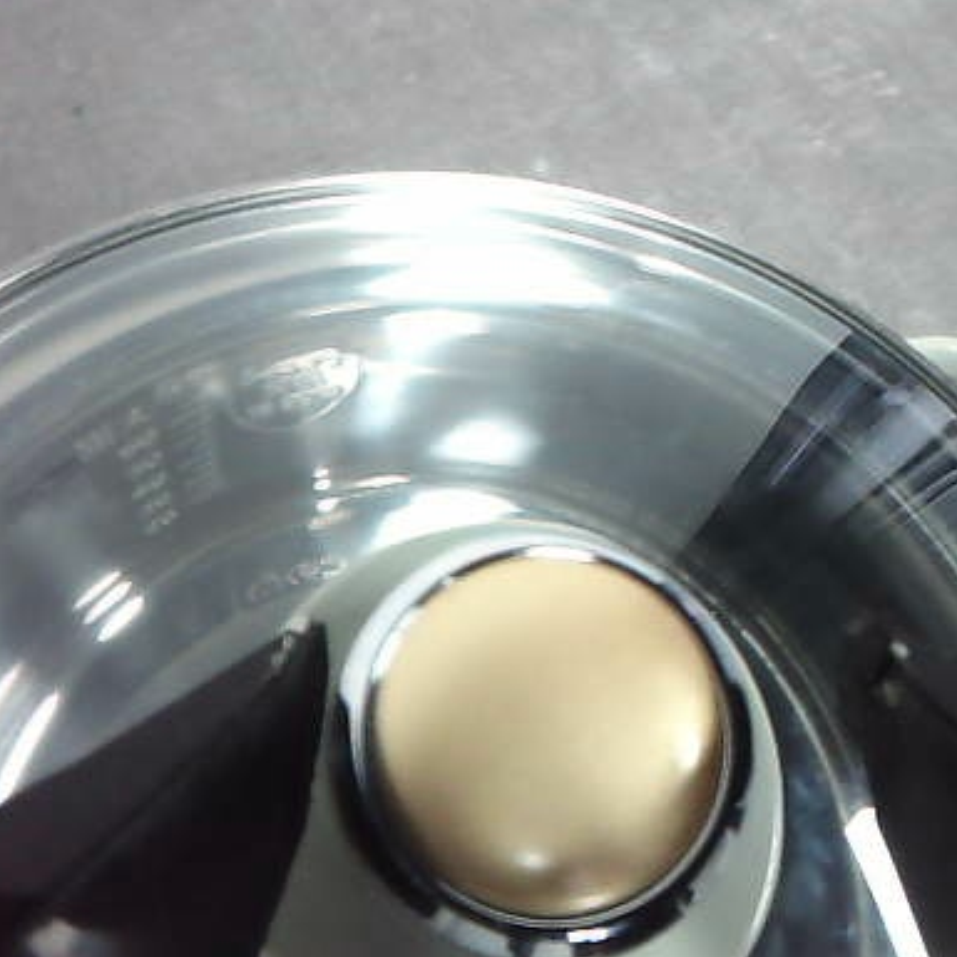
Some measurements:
Which of the knob seen at x=548, y=737 or the lid seen at x=272, y=428 does not have the other one to its right, from the camera's view?
(A) the lid
(B) the knob
Answer: (B) the knob
Working leftmost-first in the camera view, which should be grasped before the other, the lid seen at x=272, y=428 or the knob seen at x=548, y=737?
(A) the knob
(B) the lid
Answer: (B) the lid
If someone said the lid seen at x=272, y=428 is nearer the camera than the knob seen at x=548, y=737, would they be wrong or right?
(A) wrong
(B) right
Answer: (A) wrong
